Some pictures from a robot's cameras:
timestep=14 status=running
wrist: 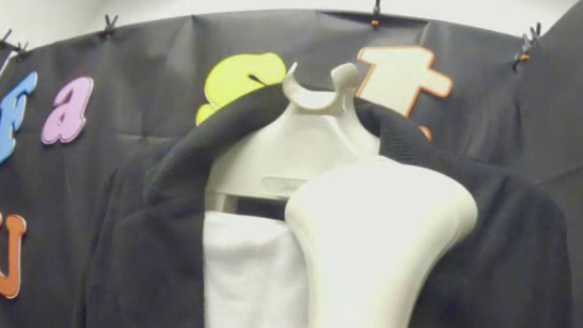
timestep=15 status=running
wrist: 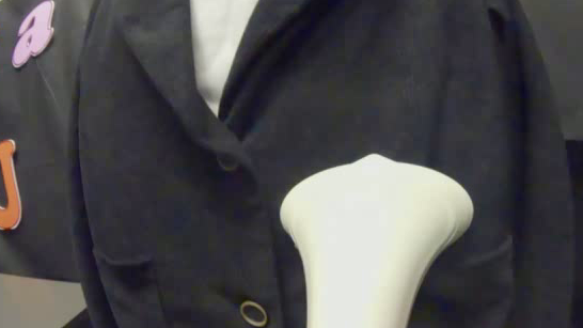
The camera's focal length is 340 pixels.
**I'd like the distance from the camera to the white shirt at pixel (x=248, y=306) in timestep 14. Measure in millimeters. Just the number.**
181

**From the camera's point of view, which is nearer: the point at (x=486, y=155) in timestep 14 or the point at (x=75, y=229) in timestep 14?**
point at (x=486, y=155) in timestep 14

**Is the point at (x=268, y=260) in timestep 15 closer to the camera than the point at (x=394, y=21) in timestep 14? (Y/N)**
Y.

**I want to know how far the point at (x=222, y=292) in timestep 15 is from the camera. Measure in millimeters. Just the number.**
219

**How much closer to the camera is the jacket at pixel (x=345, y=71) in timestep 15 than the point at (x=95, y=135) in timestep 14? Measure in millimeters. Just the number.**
485

